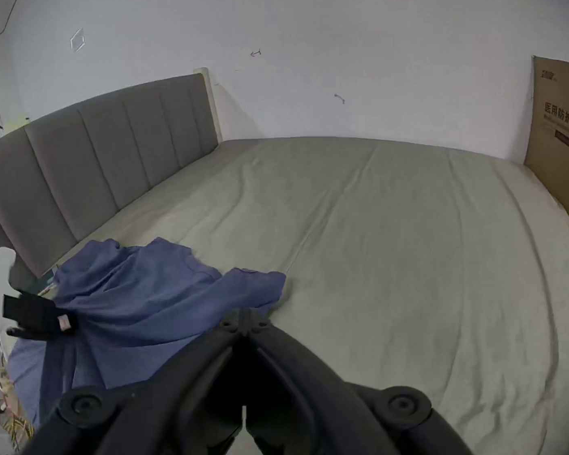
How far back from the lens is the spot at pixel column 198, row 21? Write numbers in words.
Seventy-one centimetres
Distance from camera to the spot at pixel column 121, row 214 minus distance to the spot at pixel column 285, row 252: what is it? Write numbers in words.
Seventeen centimetres
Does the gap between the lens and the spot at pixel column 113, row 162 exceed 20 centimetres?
Yes
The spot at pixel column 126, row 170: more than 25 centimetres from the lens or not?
Yes
